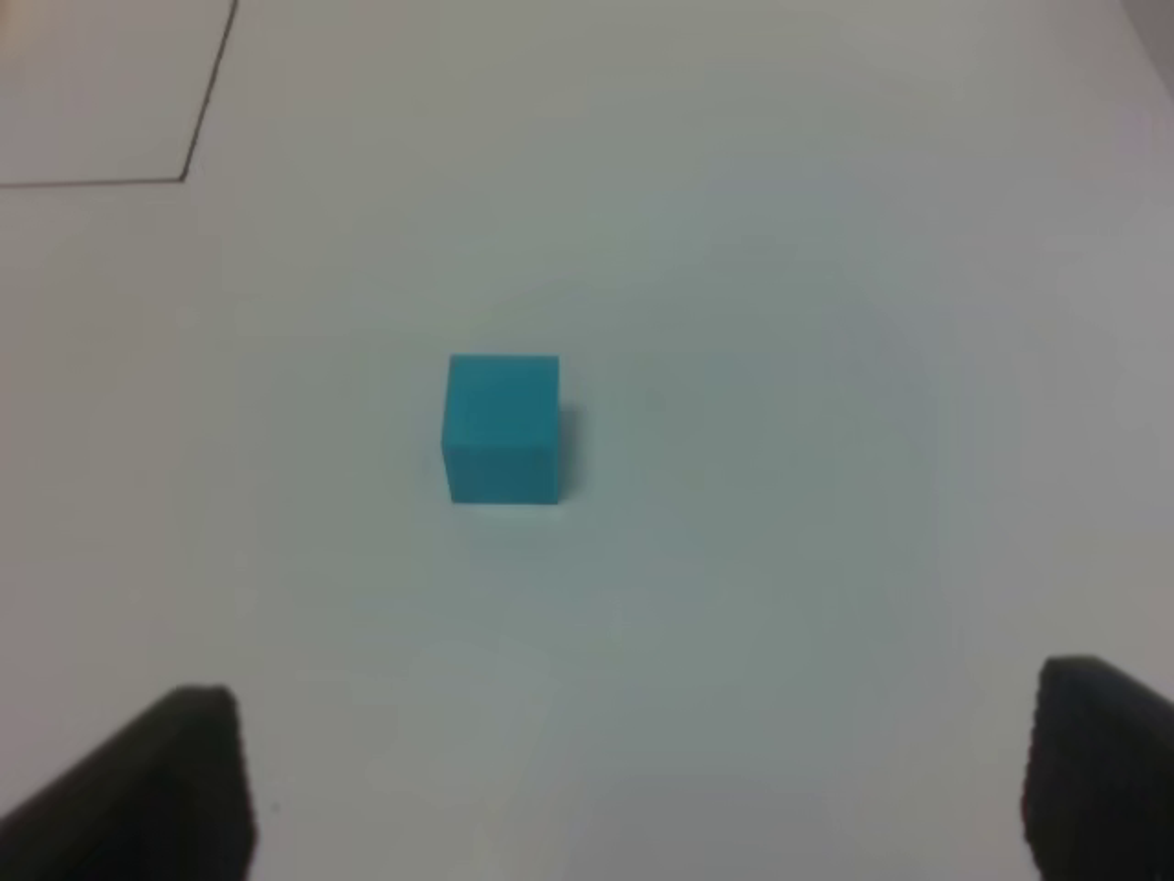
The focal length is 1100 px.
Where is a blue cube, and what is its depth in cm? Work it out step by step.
Location: (505, 428)
Edges: (501, 355), (501, 503)
Size in pixels = 503 - 355 = 148 px
Physical size: about 5.2 cm
Depth = focal length * physical size / size in pixels = 1100 * 5.2 / 148 = 38.6 cm
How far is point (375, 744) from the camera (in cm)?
33.4
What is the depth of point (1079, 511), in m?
0.381
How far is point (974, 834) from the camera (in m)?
0.312
